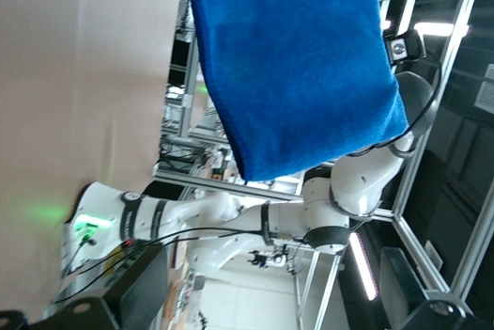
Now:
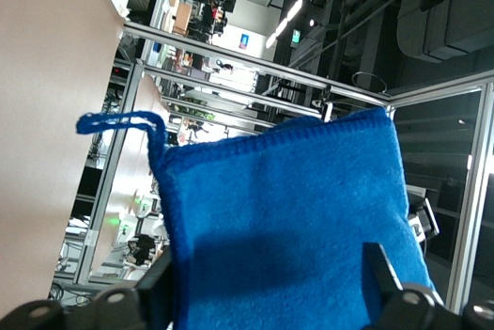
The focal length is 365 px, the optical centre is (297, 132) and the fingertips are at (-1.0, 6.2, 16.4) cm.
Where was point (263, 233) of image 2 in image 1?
[260, 27]
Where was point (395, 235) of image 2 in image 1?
[361, 39]
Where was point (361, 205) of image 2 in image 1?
[334, 16]
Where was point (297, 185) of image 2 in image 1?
out of view
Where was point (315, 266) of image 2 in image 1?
[295, 50]
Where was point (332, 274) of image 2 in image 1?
[308, 57]
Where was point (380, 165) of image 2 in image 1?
out of view
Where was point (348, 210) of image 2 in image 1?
[323, 18]
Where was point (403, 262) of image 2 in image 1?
[366, 59]
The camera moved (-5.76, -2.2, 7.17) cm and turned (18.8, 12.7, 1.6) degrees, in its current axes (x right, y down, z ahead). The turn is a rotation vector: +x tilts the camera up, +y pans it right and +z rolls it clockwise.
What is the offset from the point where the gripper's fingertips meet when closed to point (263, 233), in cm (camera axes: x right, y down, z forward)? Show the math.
Match in image 1: (260, 27)
Lens distortion: small
With the camera's turn undone = (260, 27) rotated by (-18.8, -12.7, -1.6) degrees = (176, 150)
Shift in x = 176 - 263 = -87 px
Pixels from centre = 176 - 297 = -121 px
Depth = (focal length · move right - pixels from centre · move ahead) / shift = (365 · (-5.76) - (-121) · 7.17) / (-87) = (-2102.4 - (-867.57)) / (-87) = -1234.83 / (-87) = 14.2 cm
Right of the camera = (x - centre x) · depth / focal length = (263 - 297) · 14.2 / 365 = -1.3 cm
Down from the camera = (y - centre y) · depth / focal length = (233 - 132) · 14.2 / 365 = 3.9 cm
Offset = (right, down, depth) - fingertips = (-1.3, 3.9, 14.2) - (-1.0, 6.2, 16.4) = (-0.3, -2.3, -2.2) cm
Between the fingers? no
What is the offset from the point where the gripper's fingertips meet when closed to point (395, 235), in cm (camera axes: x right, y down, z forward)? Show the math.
Match in image 1: (361, 39)
Lens distortion: small
With the camera's turn undone = (361, 39) rotated by (-18.8, -12.7, -1.6) degrees = (277, 161)
Shift in x = 277 - 395 = -118 px
Pixels from centre = 277 - 297 = -20 px
Depth = (focal length · move right - pixels from centre · move ahead) / shift = (365 · (-5.76) - (-20) · 7.17) / (-118) = (-2102.4 - (-143.4)) / (-118) = -1959 / (-118) = 16.6 cm
Right of the camera = (x - centre x) · depth / focal length = (395 - 297) · 16.6 / 365 = 4.5 cm
Down from the camera = (y - centre y) · depth / focal length = (235 - 132) · 16.6 / 365 = 4.7 cm
Offset = (right, down, depth) - fingertips = (4.5, 4.7, 16.6) - (-1.0, 6.2, 16.4) = (5.5, -1.5, 0.2) cm
Between the fingers? no
